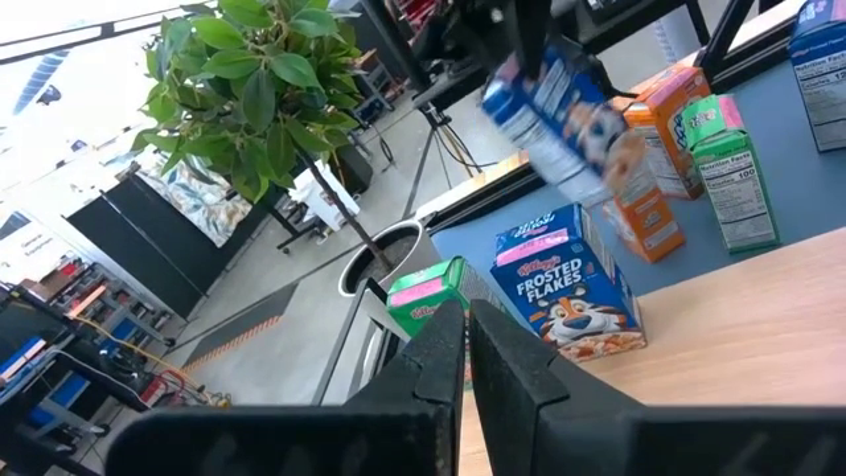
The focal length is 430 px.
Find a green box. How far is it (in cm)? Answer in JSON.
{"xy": [451, 279], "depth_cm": 33.4}
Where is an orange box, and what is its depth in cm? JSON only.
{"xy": [680, 86], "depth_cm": 42.7}
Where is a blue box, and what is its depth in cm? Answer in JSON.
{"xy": [817, 41], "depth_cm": 35.5}
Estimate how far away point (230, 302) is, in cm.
463.4
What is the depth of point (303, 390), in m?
2.422
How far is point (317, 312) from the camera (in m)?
3.066
